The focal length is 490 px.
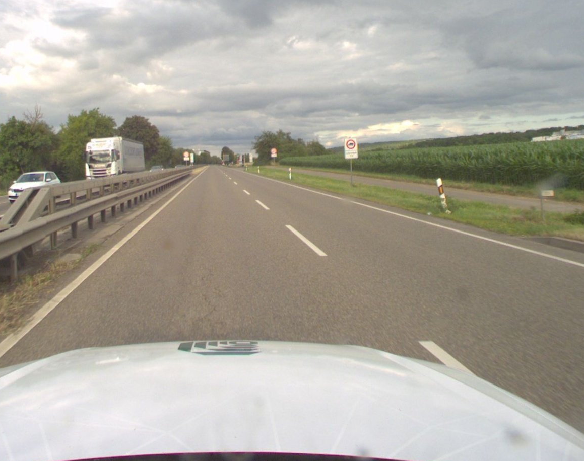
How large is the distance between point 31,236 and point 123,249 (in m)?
2.09

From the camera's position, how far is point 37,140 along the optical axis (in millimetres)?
42000

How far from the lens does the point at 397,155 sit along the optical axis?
1696 inches

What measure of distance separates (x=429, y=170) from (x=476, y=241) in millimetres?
27005

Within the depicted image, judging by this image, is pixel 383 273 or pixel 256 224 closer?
pixel 383 273

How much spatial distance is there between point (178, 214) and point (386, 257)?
300 inches

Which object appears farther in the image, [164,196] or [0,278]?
[164,196]

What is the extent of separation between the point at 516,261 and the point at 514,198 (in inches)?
636

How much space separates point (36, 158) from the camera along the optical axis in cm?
4337

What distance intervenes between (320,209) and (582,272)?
355 inches

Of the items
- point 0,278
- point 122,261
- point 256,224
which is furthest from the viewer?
point 256,224

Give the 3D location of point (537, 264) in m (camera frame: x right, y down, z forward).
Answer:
(3.40, 0.42, 7.79)

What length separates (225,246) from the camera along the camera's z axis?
8.92m

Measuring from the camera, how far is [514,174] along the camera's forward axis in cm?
2615

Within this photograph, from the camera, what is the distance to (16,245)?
223 inches

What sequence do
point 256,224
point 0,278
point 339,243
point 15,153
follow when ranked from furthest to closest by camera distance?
point 15,153
point 256,224
point 339,243
point 0,278

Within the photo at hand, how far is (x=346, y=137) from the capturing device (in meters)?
30.3

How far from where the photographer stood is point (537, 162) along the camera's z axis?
24.4m

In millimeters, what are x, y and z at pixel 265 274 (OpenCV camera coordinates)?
(-400, 566, 6803)

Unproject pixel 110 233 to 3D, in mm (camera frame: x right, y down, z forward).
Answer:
(-3861, 86, 9937)

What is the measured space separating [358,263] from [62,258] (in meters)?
4.46

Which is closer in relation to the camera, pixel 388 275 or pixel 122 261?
pixel 388 275

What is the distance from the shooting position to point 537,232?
34.3 ft
